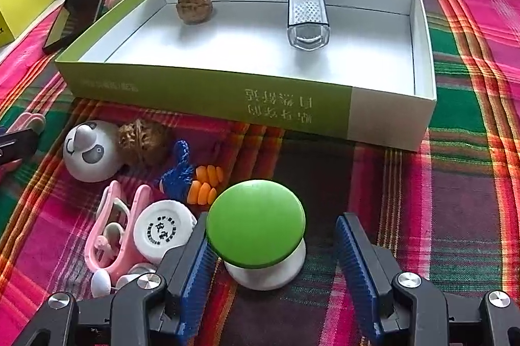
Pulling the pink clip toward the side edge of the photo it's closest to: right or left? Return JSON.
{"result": "left"}

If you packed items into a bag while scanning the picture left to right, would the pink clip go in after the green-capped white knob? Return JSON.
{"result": "no"}

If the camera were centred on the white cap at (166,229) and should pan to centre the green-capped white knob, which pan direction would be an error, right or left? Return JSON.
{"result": "left"}

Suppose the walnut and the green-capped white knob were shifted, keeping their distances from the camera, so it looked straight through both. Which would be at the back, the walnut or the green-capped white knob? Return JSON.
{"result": "the walnut"}

